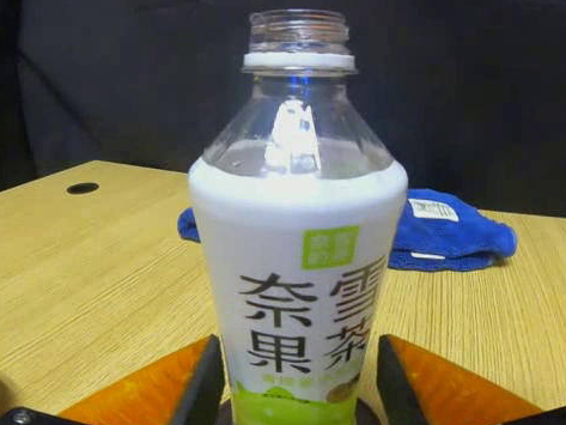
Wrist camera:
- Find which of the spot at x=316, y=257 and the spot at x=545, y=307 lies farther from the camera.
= spot at x=545, y=307
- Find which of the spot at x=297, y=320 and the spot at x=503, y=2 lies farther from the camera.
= spot at x=503, y=2
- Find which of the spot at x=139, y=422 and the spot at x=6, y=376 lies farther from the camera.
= spot at x=6, y=376
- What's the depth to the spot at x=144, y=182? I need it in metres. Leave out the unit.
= 0.558
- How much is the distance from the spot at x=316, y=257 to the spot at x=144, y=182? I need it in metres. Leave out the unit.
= 0.531
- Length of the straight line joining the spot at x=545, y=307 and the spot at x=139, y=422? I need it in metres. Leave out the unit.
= 0.288
